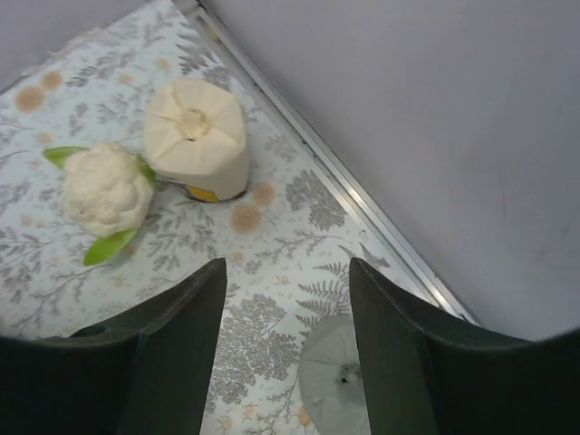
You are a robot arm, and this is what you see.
(1) What's the camera's distance to the surface at (154, 283)? Use centimeters. Tell me briefly.
Solution: Approximately 44.7 cm.
(2) At what distance from the camera does the surface at (179, 353) appear? Use centimeters. Tell me briefly.
Solution: Depth: 8.8 cm.
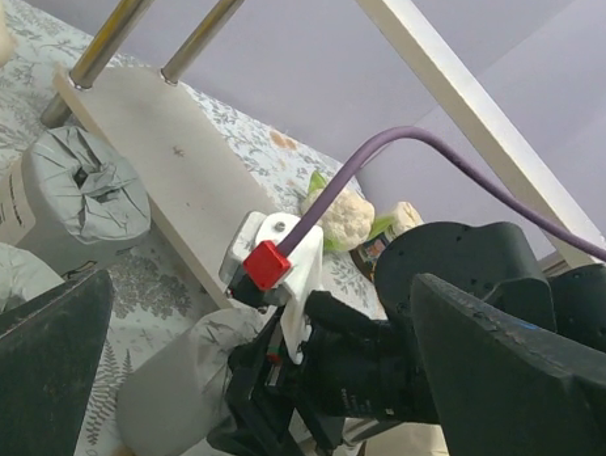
(3) What's the camera's distance to the surface at (46, 50)? Use centimeters. Tell me briefly.
Solution: Approximately 62.1 cm.
(4) At what distance from the camera does the surface at (499, 343) appear? Use centimeters. Tell me briefly.
Solution: Depth: 9.8 cm.
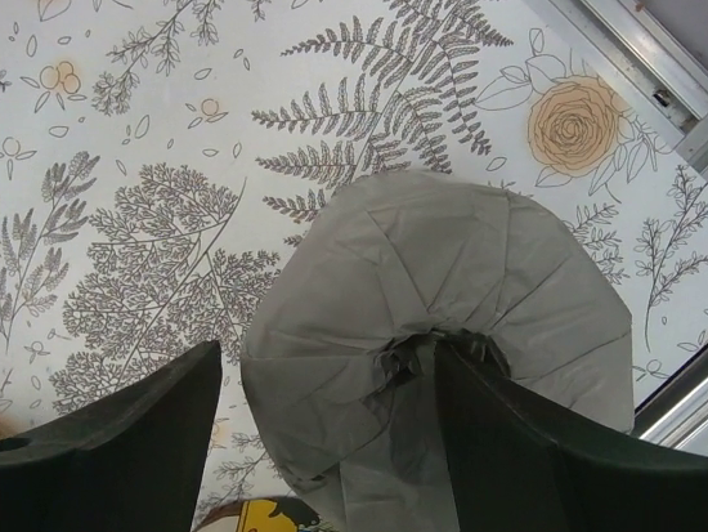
(5) What's the camera's distance to the surface at (449, 106)? Use centimeters. Tell me briefly.
Solution: Approximately 22.5 cm.
(6) At what distance from the camera does the surface at (624, 156) appear? Use centimeters. Tell me briefly.
Solution: Depth: 23.0 cm.
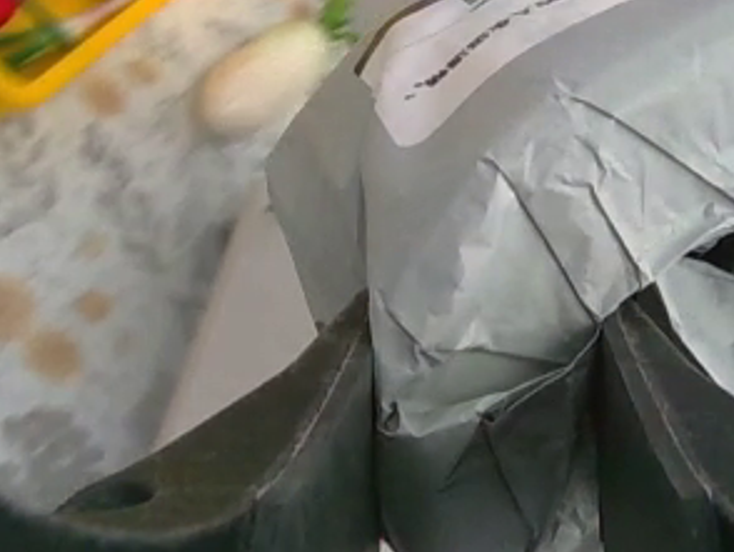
(7) What's the camera's distance to the surface at (632, 470)? Use centimeters. Tell me briefly.
Solution: Approximately 9.9 cm.
(8) At what distance from the camera does the surface at (13, 218) appear? Use centimeters. Tell me briefly.
Solution: Depth: 60.7 cm.
